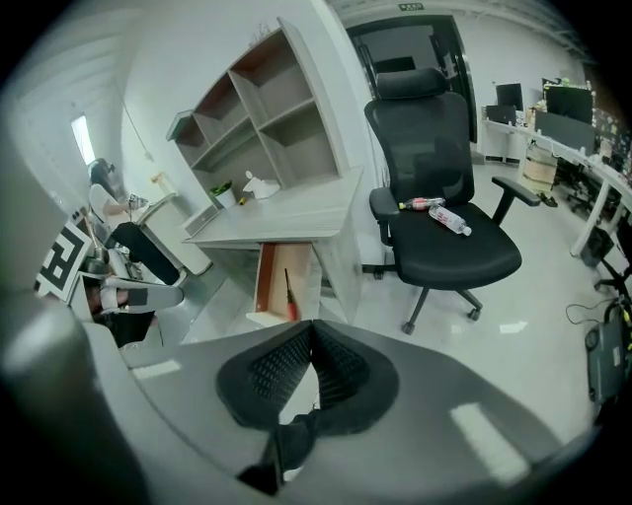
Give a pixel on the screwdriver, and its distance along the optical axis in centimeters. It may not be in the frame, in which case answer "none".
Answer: (290, 293), 46.3 centimetres
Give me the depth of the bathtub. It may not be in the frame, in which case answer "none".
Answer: none
